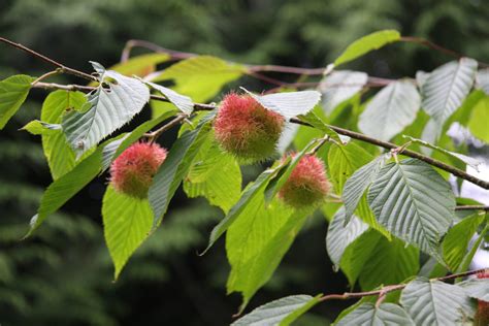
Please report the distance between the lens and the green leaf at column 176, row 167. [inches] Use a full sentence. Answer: From the lens, the green leaf at column 176, row 167 is about 22.8in away.
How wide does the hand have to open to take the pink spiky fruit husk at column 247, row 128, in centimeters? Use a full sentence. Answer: A grasp on the pink spiky fruit husk at column 247, row 128 requires a jaw opening of about 4.3cm.
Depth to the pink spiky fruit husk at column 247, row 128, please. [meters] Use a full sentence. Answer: The distance between the lens and the pink spiky fruit husk at column 247, row 128 is 0.590m.
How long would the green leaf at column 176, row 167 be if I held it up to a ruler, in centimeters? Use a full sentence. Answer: The span of the green leaf at column 176, row 167 along its longest direction is 7.7cm.
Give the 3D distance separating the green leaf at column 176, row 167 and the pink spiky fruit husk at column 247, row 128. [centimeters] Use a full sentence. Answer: The vector from the green leaf at column 176, row 167 to the pink spiky fruit husk at column 247, row 128 has a length of 4.8cm.
